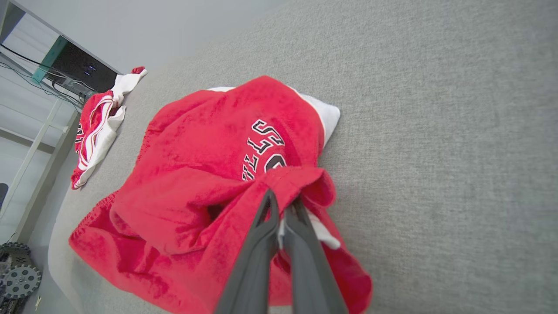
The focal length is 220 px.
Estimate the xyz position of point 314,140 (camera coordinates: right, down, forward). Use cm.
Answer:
(2.1, -2.1, 13.2)

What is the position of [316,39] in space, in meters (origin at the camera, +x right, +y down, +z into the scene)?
(0.035, -0.129, 0.203)

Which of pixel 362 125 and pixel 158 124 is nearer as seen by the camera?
pixel 362 125

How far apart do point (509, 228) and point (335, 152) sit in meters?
0.094

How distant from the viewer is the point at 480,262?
9.3 centimetres

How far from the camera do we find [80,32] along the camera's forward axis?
2.307 ft

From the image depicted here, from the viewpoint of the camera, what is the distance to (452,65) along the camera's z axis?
130mm

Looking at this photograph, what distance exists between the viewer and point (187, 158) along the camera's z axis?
0.548 feet

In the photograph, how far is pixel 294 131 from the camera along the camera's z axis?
137mm

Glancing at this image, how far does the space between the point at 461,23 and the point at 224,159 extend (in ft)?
0.612

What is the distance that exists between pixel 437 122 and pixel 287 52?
155 mm

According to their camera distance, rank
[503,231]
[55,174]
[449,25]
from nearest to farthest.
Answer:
[503,231], [449,25], [55,174]

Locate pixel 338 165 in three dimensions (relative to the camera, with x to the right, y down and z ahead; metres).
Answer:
(0.039, -0.006, 0.142)

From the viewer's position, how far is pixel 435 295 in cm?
9.7

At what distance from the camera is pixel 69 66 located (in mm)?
1227

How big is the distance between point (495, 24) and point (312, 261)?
0.611 ft

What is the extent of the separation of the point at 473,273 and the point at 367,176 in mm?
66

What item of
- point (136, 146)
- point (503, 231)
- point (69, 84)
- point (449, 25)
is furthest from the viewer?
point (69, 84)

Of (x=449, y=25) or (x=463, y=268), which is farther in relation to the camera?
(x=449, y=25)

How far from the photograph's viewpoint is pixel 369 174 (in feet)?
0.429

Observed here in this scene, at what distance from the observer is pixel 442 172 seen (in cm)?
11.3

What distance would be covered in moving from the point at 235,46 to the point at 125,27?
647 millimetres

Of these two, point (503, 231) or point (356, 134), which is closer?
point (503, 231)
